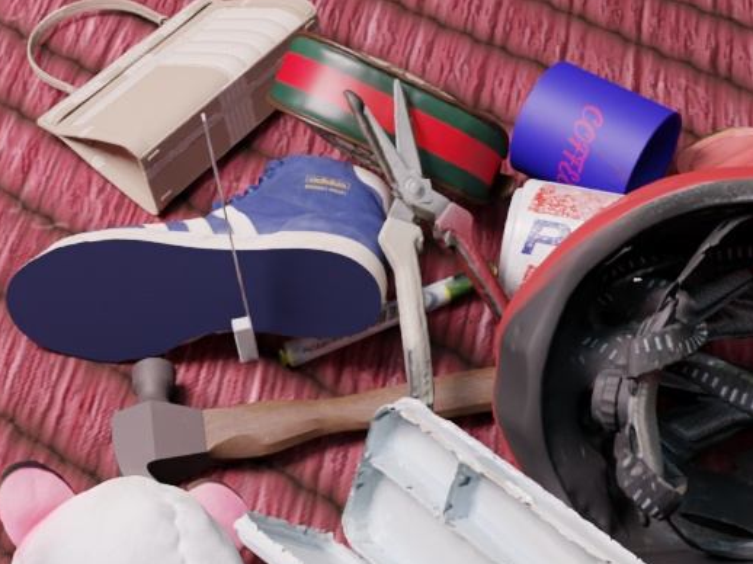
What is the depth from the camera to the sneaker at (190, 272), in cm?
81.4
